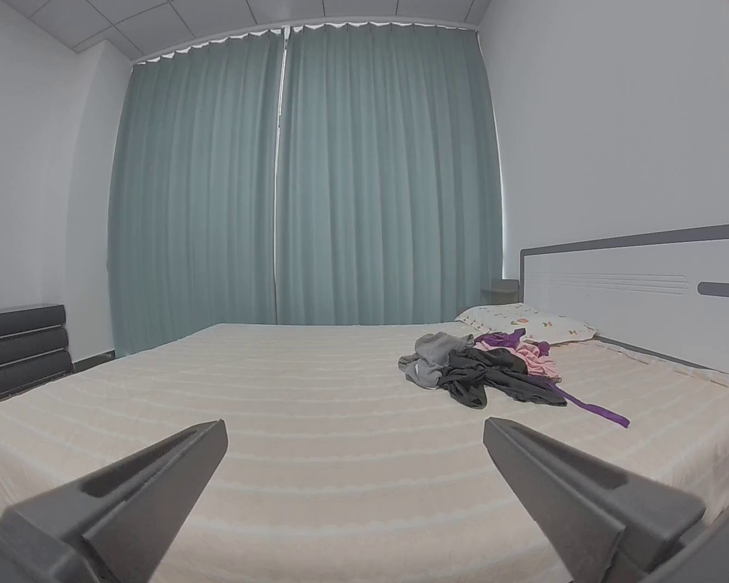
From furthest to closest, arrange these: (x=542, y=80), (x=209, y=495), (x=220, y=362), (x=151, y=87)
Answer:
1. (x=151, y=87)
2. (x=542, y=80)
3. (x=220, y=362)
4. (x=209, y=495)

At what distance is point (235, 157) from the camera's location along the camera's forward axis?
6.273 feet

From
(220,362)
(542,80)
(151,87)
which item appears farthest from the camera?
(151,87)

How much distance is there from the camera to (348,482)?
14.92 inches

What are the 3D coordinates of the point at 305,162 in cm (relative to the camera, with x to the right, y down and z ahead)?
(-43.0, -94.8, 193.3)

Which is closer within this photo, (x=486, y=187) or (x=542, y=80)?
(x=542, y=80)

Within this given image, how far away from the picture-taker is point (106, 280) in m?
1.936

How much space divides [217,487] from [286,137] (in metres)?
2.182

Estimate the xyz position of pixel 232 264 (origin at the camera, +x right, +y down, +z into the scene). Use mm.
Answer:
(-986, -198, 1971)

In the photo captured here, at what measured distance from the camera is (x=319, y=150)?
75.94 inches

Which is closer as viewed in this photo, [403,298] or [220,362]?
[220,362]

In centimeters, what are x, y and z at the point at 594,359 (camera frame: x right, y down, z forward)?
(83.2, 24.5, 83.1)

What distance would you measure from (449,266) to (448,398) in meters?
1.485

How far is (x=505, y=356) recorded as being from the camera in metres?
0.746

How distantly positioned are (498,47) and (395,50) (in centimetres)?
83.7

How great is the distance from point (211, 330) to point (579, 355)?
1791mm

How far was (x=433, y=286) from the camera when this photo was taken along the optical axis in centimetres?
201.4

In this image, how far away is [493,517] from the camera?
0.961 feet

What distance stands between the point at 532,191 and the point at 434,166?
2.409 ft

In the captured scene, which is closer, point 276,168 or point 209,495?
point 209,495

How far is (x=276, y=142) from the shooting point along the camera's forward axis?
1.917 meters

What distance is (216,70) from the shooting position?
1.853m

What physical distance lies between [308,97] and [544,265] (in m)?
2.051
